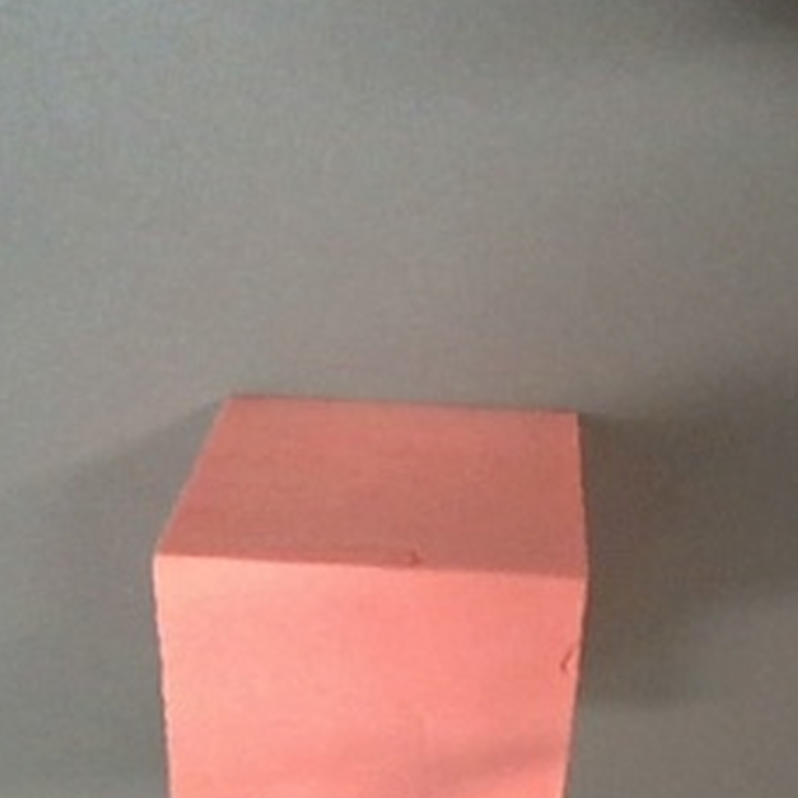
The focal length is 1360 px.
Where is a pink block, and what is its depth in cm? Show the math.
Position in the image: (372, 565)
Edge pixels: (159, 631), (579, 649)
Apparent size = √((579 - 159)² + (649 - 631)²) = 420 px
True size ≈ 6.1 cm
Distance from the camera = focal length × true size / apparent size = 1360 × 6.1 / 420 = 19.8 cm
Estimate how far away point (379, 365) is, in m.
0.238
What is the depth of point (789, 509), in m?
0.256
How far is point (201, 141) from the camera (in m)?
0.217
